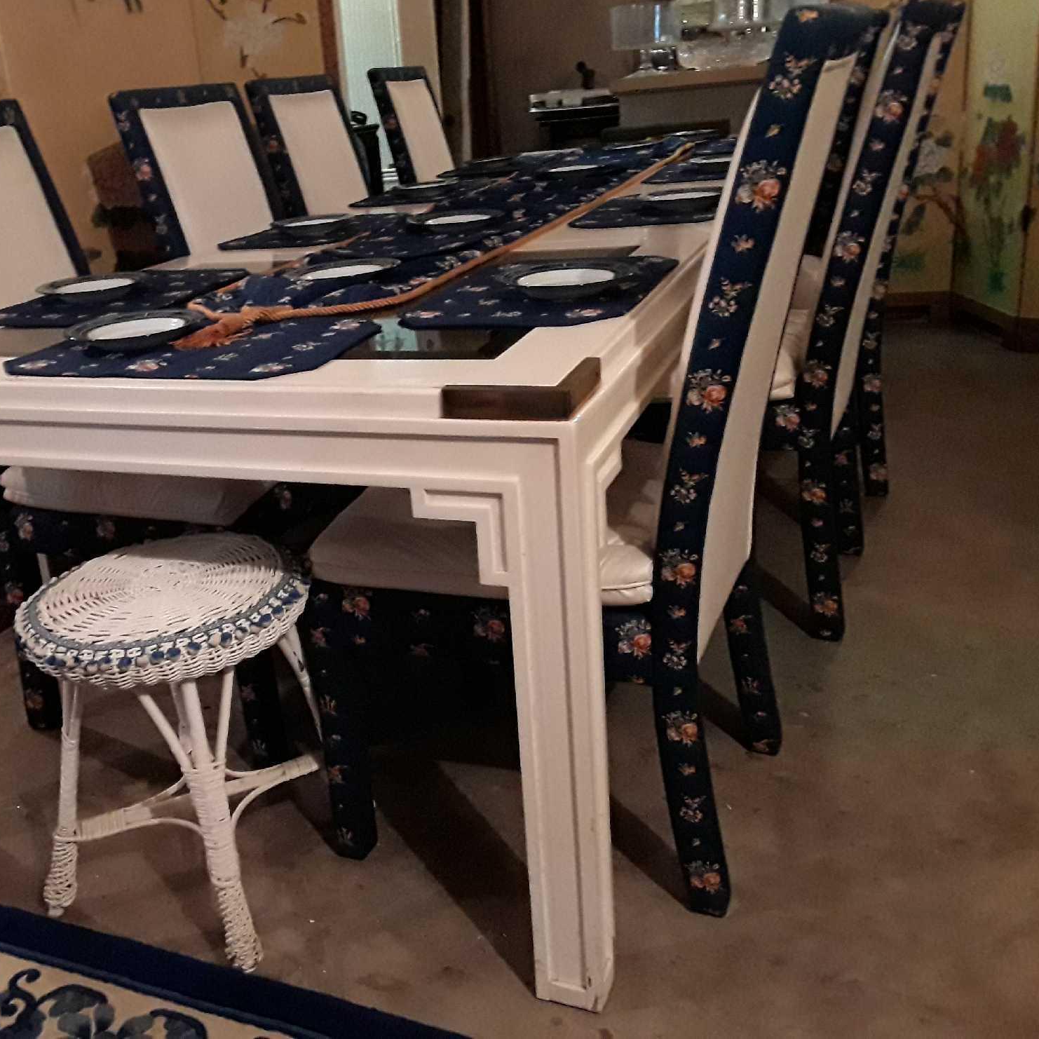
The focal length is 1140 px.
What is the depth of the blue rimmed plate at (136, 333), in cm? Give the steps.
Opposite edges: (68, 337), (203, 325)
Real size ~ 15.7 cm
Apparent size = sqrt((203 - 68)**2 + (337 - 325)**2) = 136 px
Depth = focal length * real size / apparent size = 1140 * 15.7 / 136 = 131.6 cm
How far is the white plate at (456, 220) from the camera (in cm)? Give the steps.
Opposite edges: (421, 221), (492, 217)
Real size ~ 12.0 cm
Apparent size = sqrt((492 - 421)**2 + (221 - 217)**2) = 71 px
Depth = focal length * real size / apparent size = 1140 * 12.0 / 71 = 192.7 cm
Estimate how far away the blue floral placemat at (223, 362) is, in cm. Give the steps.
Opposite edges: (4, 369), (374, 336)
Real size ~ 39.5 cm
Apparent size = sqrt((374 - 4)**2 + (369 - 336)**2) = 371 px
Depth = focal length * real size / apparent size = 1140 * 39.5 / 371 = 121.4 cm
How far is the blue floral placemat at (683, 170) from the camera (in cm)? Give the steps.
Opposite edges: (649, 178), (729, 170)
Real size ~ 16.7 cm
Apparent size = sqrt((729 - 649)**2 + (178 - 170)**2) = 80 px
Depth = focal length * real size / apparent size = 1140 * 16.7 / 80 = 238.0 cm
